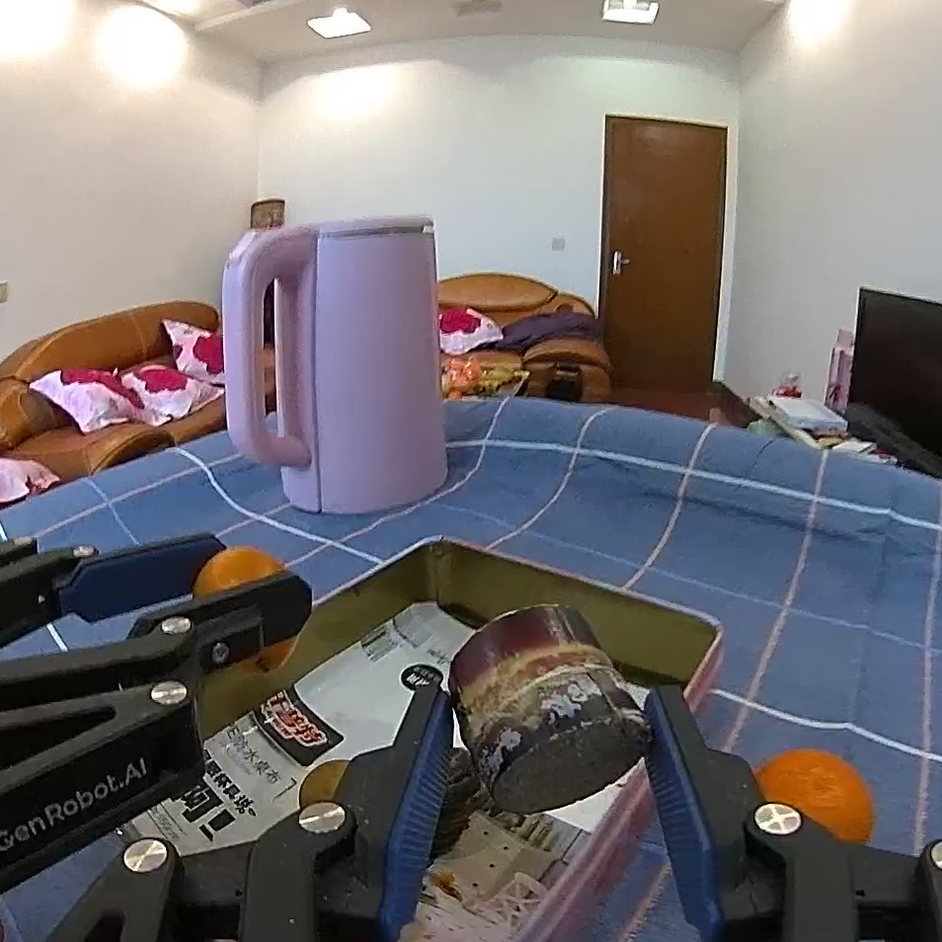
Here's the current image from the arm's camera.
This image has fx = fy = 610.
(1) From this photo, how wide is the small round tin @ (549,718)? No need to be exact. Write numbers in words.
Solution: Three centimetres.
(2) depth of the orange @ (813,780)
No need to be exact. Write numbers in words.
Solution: Seventeen centimetres.
